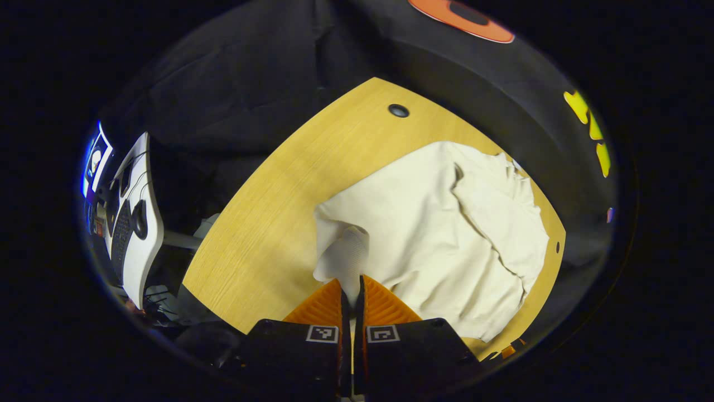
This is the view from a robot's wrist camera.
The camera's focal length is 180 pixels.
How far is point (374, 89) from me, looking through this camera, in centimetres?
39.1 cm
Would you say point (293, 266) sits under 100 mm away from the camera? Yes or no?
no
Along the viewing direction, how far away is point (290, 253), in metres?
0.241 m
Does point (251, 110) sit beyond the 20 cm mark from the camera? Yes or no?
yes
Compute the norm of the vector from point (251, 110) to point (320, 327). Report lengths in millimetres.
740 mm
